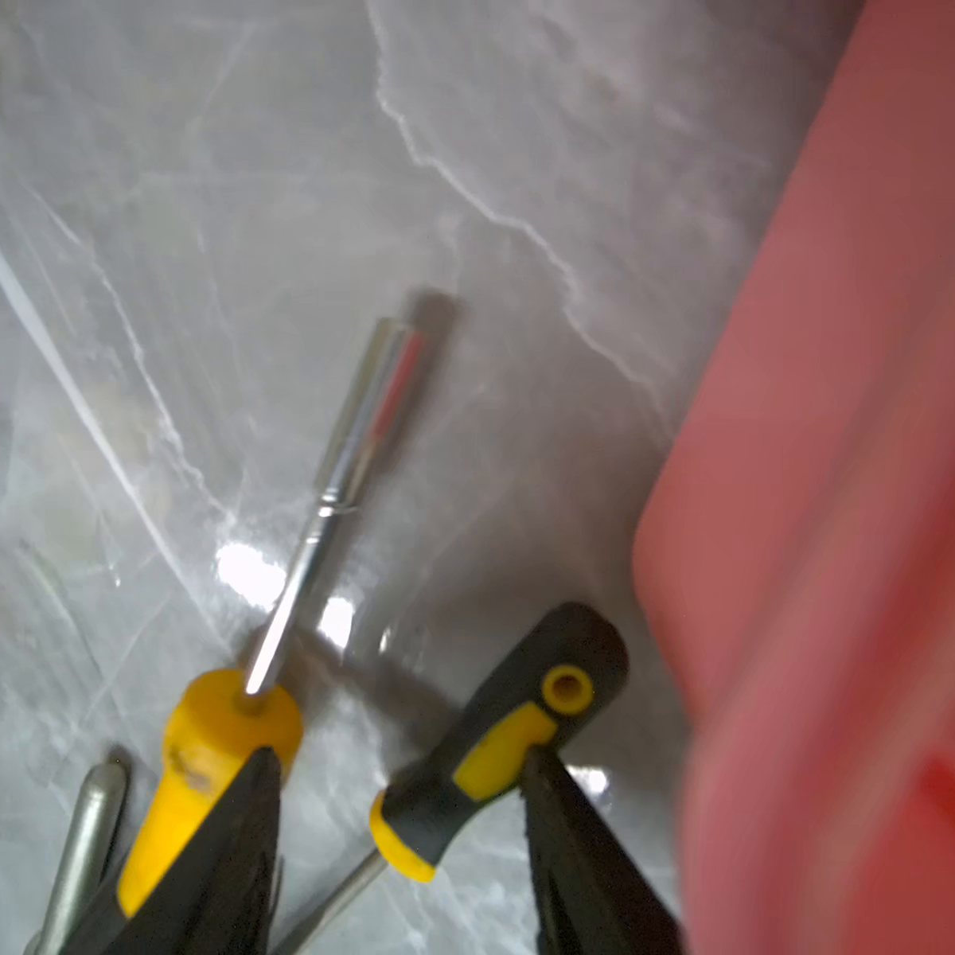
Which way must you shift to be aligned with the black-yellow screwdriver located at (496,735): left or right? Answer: right
